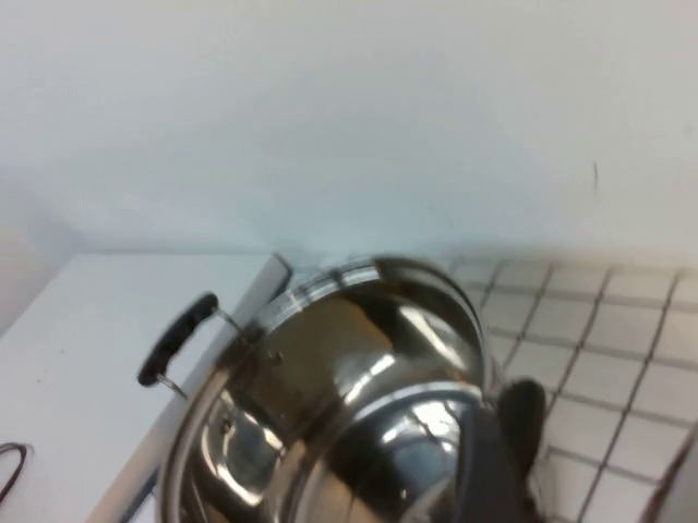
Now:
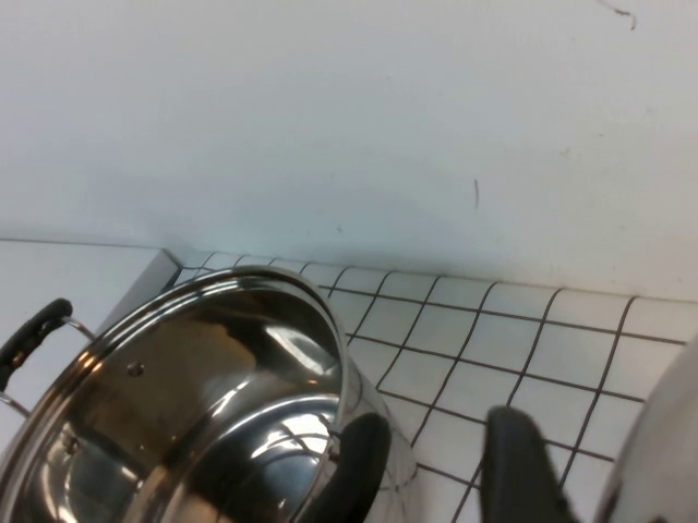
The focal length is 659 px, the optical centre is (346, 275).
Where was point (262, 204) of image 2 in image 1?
[376, 204]
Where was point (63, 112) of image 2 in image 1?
[193, 128]
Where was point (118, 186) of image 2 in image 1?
[238, 195]
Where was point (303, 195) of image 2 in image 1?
[418, 193]
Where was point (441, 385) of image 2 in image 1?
[563, 374]
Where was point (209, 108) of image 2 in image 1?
[332, 115]
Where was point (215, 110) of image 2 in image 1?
[337, 116]
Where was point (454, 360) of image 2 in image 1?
[574, 349]
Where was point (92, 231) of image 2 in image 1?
[209, 239]
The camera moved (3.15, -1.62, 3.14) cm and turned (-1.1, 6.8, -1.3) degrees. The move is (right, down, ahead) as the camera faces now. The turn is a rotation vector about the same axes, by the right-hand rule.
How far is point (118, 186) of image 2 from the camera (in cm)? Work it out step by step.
In image 1: (238, 195)
Lens distortion: small
Without the rotation = (238, 195) rotated by (1.1, -6.8, 1.3) degrees = (157, 176)
Disparity in x = 157 - 118 = 39 px
Pixels from centre = 157 - 346 = -189 px
Depth = (focal length * move right - pixels from centre * move ahead) / disparity = (659 * 3.15 - (-189) * 3.14) / 39 = (2075.85 - (-593.46)) / 39 = 2669.31 / 39 = 68.4 cm
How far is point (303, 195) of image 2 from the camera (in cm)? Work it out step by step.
In image 1: (418, 193)
Lens distortion: small
Without the rotation = (418, 193) rotated by (1.1, -6.8, 1.3) degrees = (342, 181)
Disparity in x = 342 - 303 = 39 px
Pixels from centre = 342 - 346 = -4 px
Depth = (focal length * move right - pixels from centre * move ahead) / disparity = (659 * 3.15 - (-4) * 3.14) / 39 = (2075.85 - (-12.56)) / 39 = 2088.41 / 39 = 53.5 cm
